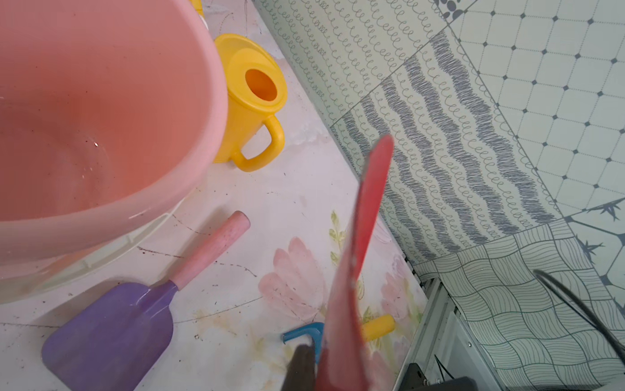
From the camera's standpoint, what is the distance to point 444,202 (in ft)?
1.95

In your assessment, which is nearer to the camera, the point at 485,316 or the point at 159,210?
the point at 159,210

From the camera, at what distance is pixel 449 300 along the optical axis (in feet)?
2.14

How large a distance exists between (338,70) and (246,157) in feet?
1.01

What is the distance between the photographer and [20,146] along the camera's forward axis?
273 millimetres

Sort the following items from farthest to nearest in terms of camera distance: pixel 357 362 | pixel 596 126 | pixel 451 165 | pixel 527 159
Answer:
pixel 451 165 > pixel 527 159 > pixel 596 126 > pixel 357 362

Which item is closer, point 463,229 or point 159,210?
point 159,210

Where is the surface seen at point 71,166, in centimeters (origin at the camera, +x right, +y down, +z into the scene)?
(-22.5, -2.5, 29.1)

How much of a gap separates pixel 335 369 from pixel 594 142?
555mm

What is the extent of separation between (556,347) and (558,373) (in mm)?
60

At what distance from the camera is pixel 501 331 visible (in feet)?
2.03

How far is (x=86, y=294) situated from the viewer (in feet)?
0.89

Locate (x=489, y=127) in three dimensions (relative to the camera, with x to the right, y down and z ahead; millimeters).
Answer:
(302, -108, 499)

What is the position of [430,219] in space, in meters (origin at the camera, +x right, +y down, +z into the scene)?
(0.247, 0.045, 0.622)

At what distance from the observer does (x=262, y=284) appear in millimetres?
380

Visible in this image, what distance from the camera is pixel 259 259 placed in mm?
391

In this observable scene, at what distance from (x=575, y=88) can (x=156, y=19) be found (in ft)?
1.75

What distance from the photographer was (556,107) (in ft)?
1.43

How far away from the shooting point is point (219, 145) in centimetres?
19.2

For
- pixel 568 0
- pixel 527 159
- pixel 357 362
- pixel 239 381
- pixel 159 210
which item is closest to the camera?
pixel 357 362

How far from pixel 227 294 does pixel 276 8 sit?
1.922ft

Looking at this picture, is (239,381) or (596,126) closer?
(239,381)

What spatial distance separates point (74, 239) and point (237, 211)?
0.762 ft
